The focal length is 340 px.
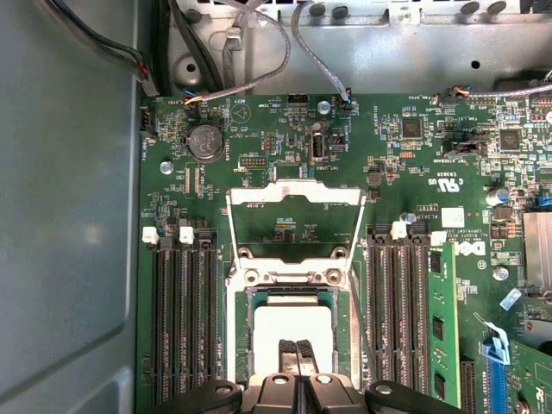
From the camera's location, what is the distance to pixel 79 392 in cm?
14.6

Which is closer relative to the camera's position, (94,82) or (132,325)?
(94,82)

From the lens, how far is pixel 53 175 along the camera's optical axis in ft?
0.43

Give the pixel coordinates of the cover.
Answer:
[293,196]

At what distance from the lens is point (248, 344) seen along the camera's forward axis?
0.19m

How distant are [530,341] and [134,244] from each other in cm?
21.6

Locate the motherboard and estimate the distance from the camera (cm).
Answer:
[414,155], 20.1 cm

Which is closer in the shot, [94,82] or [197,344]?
[94,82]

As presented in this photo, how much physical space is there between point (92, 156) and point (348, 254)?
0.465 feet

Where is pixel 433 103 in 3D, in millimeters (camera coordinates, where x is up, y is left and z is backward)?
(64, -94, -203)

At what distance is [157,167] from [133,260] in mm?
56

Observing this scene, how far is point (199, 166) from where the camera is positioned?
0.669 feet

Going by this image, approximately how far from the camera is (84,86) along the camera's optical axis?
0.15m

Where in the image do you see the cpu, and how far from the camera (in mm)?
(293,326), 187 mm

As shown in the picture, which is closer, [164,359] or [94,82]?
[94,82]

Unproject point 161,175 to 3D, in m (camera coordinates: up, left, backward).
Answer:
(0.021, 0.069, -0.204)

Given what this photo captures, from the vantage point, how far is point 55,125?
133 millimetres

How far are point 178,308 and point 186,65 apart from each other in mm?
154

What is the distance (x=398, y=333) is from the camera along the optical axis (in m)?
0.19

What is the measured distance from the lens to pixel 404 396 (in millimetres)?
95
